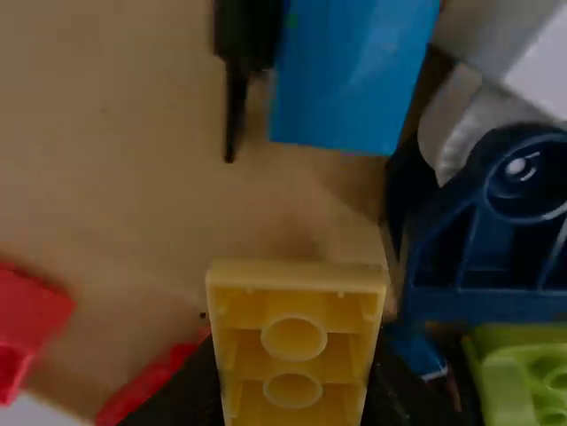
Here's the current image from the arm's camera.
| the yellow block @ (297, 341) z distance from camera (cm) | 7 |
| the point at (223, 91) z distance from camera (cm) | 8 |
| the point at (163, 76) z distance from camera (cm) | 8 |
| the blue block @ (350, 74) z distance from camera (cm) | 5 |
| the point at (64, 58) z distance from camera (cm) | 8 |
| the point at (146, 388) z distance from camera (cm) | 11 |
